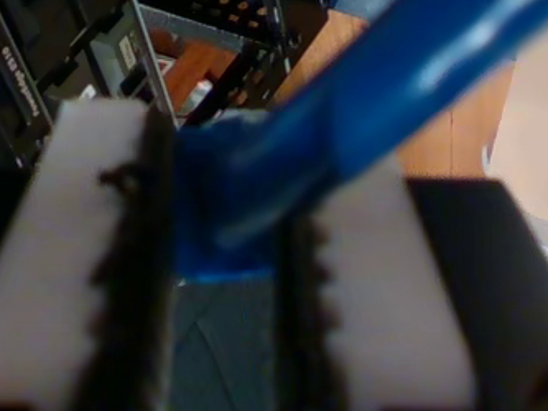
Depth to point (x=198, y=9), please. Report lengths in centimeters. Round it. Approx. 54 cm.
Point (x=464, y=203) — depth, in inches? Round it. Approx. 4 in.
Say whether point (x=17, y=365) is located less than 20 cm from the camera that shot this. Yes.
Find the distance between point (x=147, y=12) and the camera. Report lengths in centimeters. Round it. Approx. 55 cm.
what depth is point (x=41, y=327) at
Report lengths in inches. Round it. Approx. 3 in.
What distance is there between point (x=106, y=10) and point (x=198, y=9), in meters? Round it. Approx. 0.20 m.
